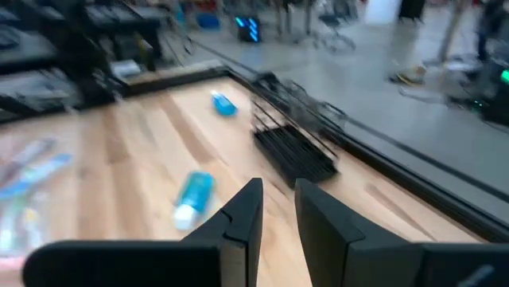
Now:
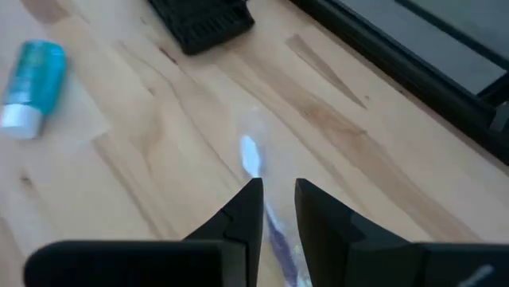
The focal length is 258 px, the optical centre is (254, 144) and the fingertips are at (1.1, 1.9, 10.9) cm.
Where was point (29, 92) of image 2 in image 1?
[195, 200]
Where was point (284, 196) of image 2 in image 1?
out of view
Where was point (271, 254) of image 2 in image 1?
out of view
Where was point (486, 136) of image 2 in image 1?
out of view
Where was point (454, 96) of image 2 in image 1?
out of view
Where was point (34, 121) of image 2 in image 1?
[193, 218]
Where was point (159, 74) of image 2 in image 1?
[273, 200]
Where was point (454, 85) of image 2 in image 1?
[506, 225]
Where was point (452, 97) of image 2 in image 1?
out of view
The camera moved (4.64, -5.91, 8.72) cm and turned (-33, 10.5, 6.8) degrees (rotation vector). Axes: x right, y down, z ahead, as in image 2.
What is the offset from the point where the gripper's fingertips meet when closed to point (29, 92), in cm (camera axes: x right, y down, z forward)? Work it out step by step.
In image 1: (195, 200)
Lens distortion: small
Corrected for the turn = (195, 200) rotated by (33, -10.5, -6.8) degrees = (136, 56)
Disparity in x = 136 − 29 = 107 px
Pixels from centre = 136 − 254 = -118 px
Depth = (focal length × move right − pixels from centre × move ahead) ÷ disparity = (258 × 4.64 − (-118) × 8.72) ÷ 107 = (1197.12 − (-1028.96)) ÷ 107 = 2226.08 ÷ 107 = 20.8 cm
Right of the camera ≈ -18.4 cm
Down from the camera ≈ -4.2 cm
Offset = (right, down, depth) − fingertips = (-18.4, -4.2, 20.8) − (1.1, 1.9, 10.9) = (-19.5, -6.1, 9.9) cm
Would the fingertips close on that exact spot? no
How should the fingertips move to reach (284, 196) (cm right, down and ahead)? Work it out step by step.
In image 1: out of view, so can't triangulate
Depth ≈ 19.6 cm
Right of the camera = (x − centre x) × depth ÷ focal length = (284 − 254) × 19.6 ÷ 258 = 2.3 cm
Down from the camera = (y − centre y) × depth ÷ focal length = (196 − 144) × 19.6 ÷ 258 = 4.0 cm
Offset = (right, down, depth) − fingertips = (2.3, 4.0, 19.6) − (1.1, 1.9, 10.9) = (1.2, 2.1, 8.7) cm
Would the fingertips close on that exact spot? no
